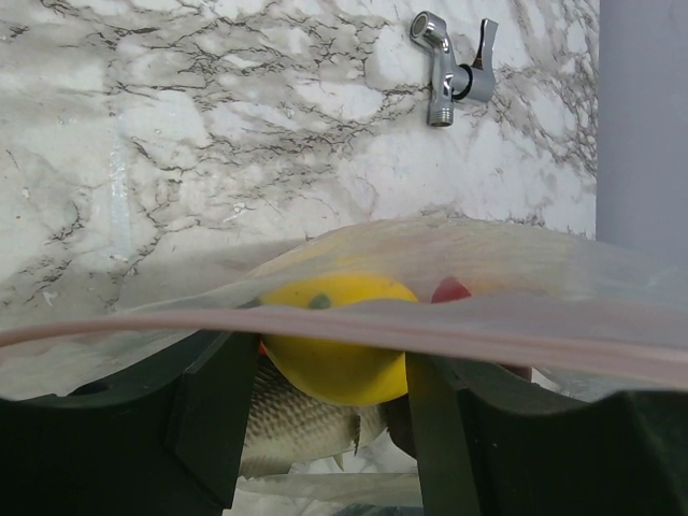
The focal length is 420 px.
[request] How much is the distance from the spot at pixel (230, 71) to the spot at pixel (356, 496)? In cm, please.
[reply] About 30.0 centimeters, straight-line.
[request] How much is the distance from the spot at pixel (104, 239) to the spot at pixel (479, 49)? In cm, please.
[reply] About 31.9 centimeters, straight-line.
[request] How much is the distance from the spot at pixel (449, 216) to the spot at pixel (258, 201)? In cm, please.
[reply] About 18.5 centimeters, straight-line.
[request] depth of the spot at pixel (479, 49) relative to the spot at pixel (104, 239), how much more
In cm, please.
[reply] It's 14.9 centimeters farther away.
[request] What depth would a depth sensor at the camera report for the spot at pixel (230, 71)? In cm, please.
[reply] The spot at pixel (230, 71) sits about 23.6 centimeters away.
